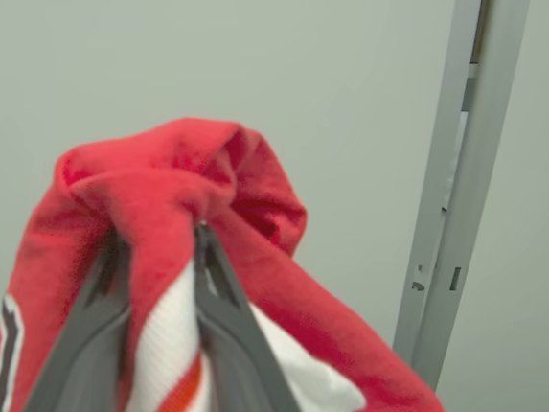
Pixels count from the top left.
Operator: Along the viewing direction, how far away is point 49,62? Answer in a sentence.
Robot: The camera is separated from point 49,62 by 50.4 centimetres.
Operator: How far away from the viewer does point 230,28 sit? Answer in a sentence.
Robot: The range from the camera to point 230,28 is 53.8 centimetres.
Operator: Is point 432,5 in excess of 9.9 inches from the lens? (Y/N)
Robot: Y
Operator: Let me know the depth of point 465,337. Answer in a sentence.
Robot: The z-distance from the camera to point 465,337 is 74.1 centimetres.
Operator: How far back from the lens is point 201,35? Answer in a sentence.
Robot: In this image, the depth of point 201,35 is roughly 53.3 centimetres.
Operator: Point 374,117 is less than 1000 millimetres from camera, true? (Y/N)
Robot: Y
